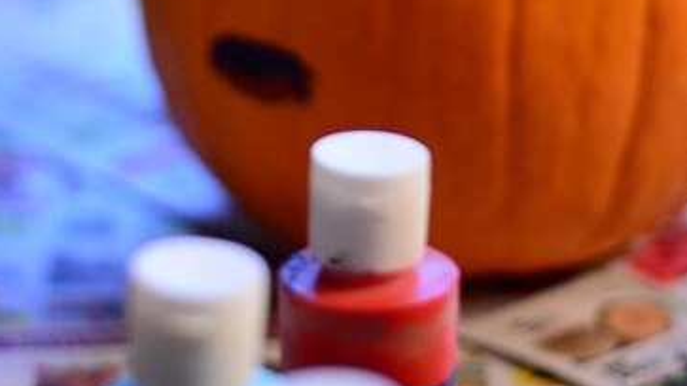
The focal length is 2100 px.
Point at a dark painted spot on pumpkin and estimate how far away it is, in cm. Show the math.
Position in the image: (262, 69)
Edge pixels: (211, 48), (311, 89)
Span in pixels = sqrt((311 - 211)**2 + (89 - 48)**2) = 108 px
Physical span ~ 3.6 cm
Depth = focal length * physical span / span in pixels = 2100 * 3.6 / 108 = 70.0 cm
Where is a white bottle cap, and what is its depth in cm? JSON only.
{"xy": [195, 318], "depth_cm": 44.7}
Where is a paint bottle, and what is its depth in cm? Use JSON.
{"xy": [381, 298], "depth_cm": 50.4}
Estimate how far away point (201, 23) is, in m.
0.702
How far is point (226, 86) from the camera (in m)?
0.699
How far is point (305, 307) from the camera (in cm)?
50.1
